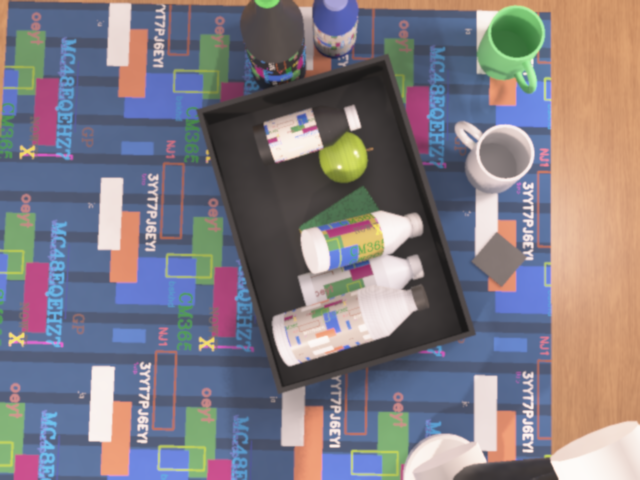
What depth does the camera see the mug at (513, 41) at?
The mug at (513, 41) sits about 1.4 m away.
distance from camera to the bottle at (303, 132)?
The depth is 1.3 m.
From where the camera is, is the point at (337, 190) the more distant one compared to the point at (554, 25)? (yes/no)
No.
